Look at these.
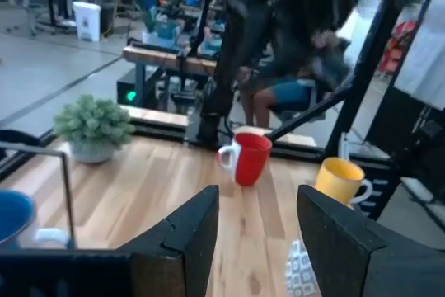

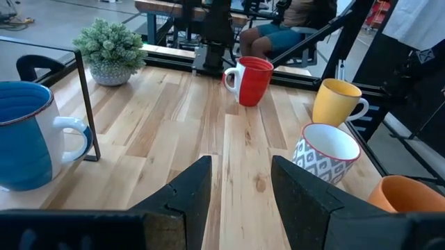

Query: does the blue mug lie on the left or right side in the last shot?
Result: left
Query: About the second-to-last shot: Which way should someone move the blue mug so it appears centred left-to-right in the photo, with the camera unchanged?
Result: right
